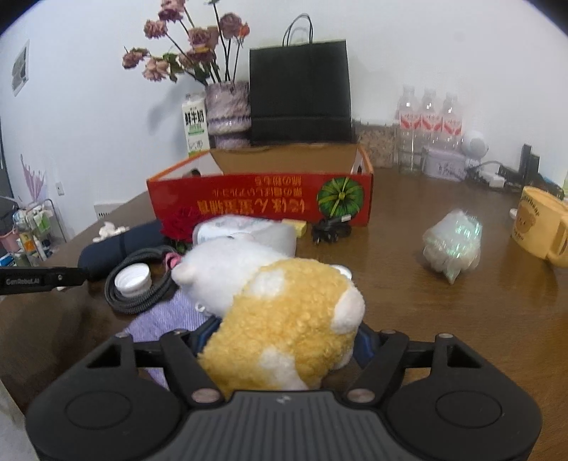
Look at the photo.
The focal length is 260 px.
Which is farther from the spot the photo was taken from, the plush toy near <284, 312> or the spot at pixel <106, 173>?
spot at pixel <106, 173>

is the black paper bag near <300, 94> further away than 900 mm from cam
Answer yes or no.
no

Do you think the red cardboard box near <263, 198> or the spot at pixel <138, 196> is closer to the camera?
red cardboard box near <263, 198>

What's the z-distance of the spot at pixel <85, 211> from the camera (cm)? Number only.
117.0

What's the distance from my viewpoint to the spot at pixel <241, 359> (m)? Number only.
0.088

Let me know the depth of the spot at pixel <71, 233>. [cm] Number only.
132.4

